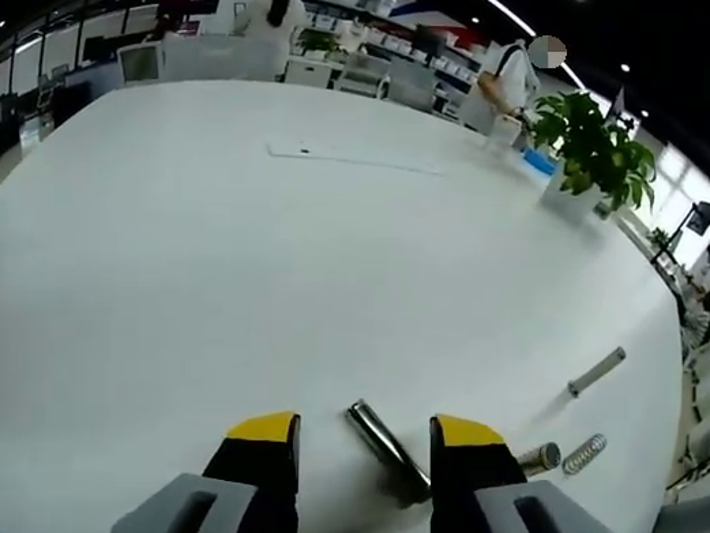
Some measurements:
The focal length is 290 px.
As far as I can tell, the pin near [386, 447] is 4 in from the camera.
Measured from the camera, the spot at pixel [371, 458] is 4 in away.
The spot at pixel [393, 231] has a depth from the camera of 10 in.
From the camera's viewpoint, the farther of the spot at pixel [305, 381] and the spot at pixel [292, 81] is the spot at pixel [292, 81].
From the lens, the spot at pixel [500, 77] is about 41 in away.
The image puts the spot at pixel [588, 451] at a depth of 5 in.
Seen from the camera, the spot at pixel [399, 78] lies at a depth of 74 in.
